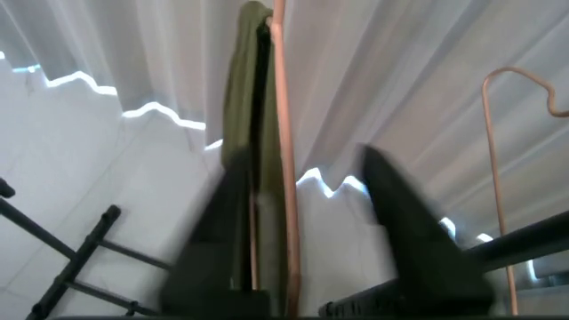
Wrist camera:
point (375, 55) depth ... 80.2 centimetres
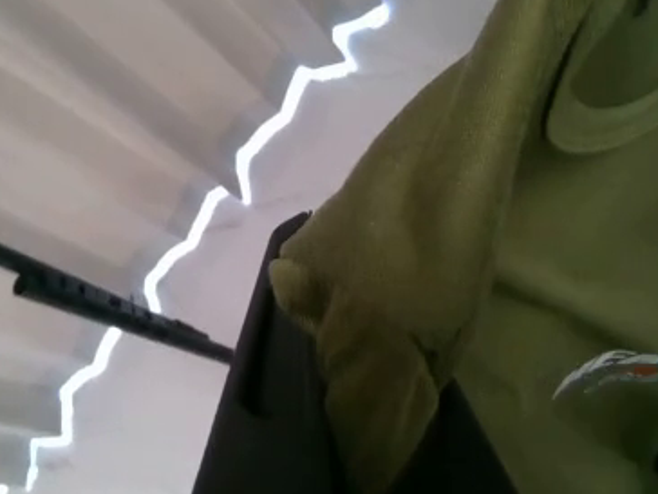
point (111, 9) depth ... 113.2 centimetres
